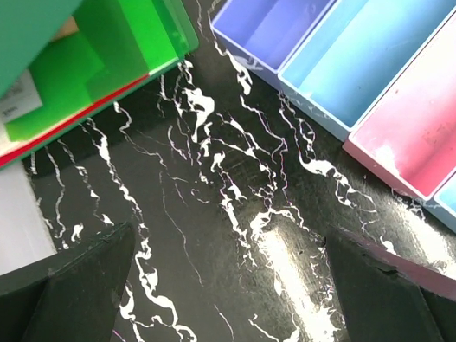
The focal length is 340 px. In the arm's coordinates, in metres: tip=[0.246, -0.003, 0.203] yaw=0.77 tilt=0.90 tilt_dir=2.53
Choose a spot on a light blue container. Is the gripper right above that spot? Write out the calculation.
Light blue container: pixel (385, 16)
Where the gripper would land: (277, 207)
Offset right in the image ≈ 0.100 m
Offset up in the image ≈ 0.180 m
Image right, in the arm's axes = (cos(yaw), sin(yaw)) = (cos(0.77), sin(0.77)) = (0.718, 0.696)
Image up, in the arm's axes = (-sin(yaw), cos(yaw)) = (-0.696, 0.718)
Move = offset right × image right + offset up × image up = 0.100 × (0.718, 0.696) + 0.180 × (-0.696, 0.718) = (-0.053, 0.199) m
Target = tip + move = (0.246, -0.003) + (-0.053, 0.199) = (0.193, 0.196) m
Length of the move = √((-0.053)² + 0.199²) = 0.206 m
Lined up (within 0.02 m)? 0.206 ≥ 0.02, so no
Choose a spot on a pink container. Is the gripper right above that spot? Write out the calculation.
Pink container: pixel (445, 105)
Where the gripper would land: (277, 207)
Offset right in the image ≈ 0.151 m
Offset up in the image ≈ 0.096 m
Image right, in the arm's axes = (cos(yaw), sin(yaw)) = (cos(0.77), sin(0.77)) = (0.718, 0.696)
Image up, in the arm's axes = (-sin(yaw), cos(yaw)) = (-0.696, 0.718)
Move = offset right × image right + offset up × image up = 0.151 × (0.718, 0.696) + 0.096 × (-0.696, 0.718) = (0.042, 0.174) m
Target = tip + move = (0.246, -0.003) + (0.042, 0.174) = (0.288, 0.171) m
Length of the move = √(0.042² + 0.174²) = 0.179 m
Lined up (within 0.02 m)? 0.179 ≥ 0.02, so no
